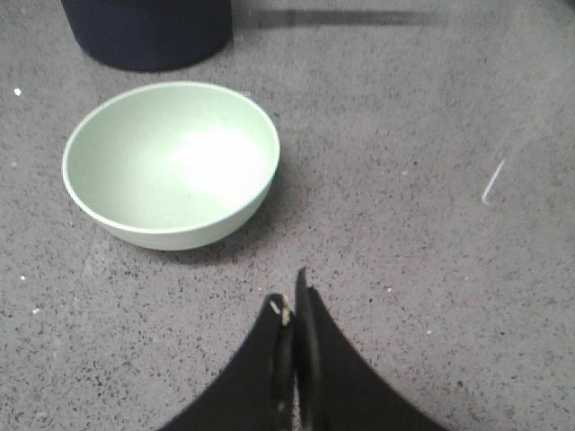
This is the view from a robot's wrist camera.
How far left or right should I steer the arm to line up with the green bowl at [171, 163]?
1: left 9.4cm 2: right 9.4cm
1
From this vantage point, how far off is the green bowl at [171, 163]?
1: 34.9cm 2: 19.0cm 3: 117.7cm 4: 64.1cm
1
